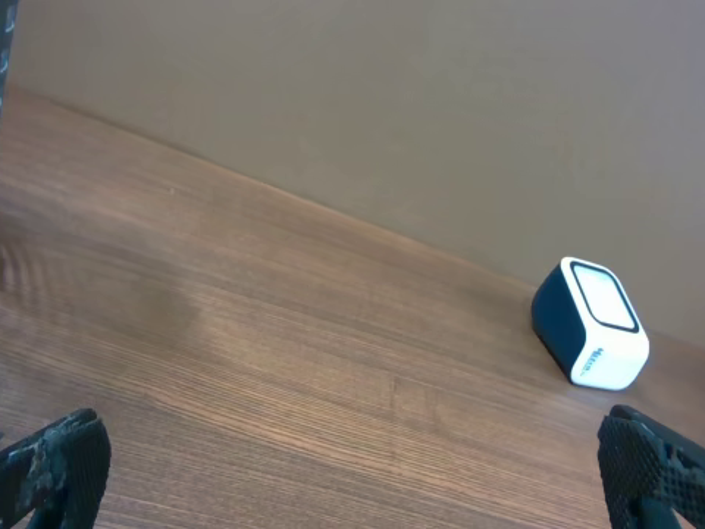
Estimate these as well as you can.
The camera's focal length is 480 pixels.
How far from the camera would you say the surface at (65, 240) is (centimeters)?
38.0 centimeters

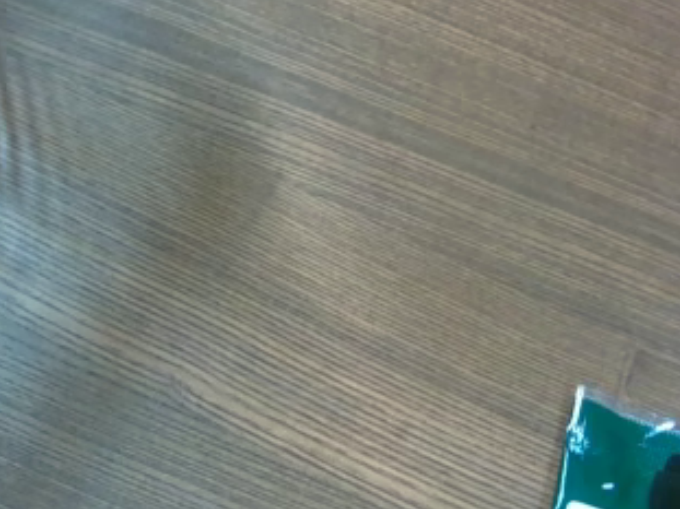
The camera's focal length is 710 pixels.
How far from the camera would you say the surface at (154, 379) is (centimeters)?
26.4 centimeters

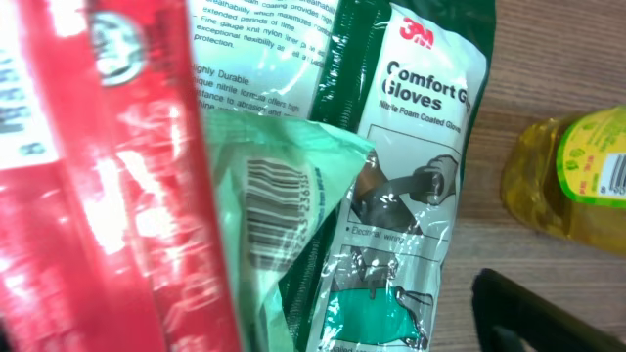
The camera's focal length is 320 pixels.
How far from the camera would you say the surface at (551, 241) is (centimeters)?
17.0 centimeters

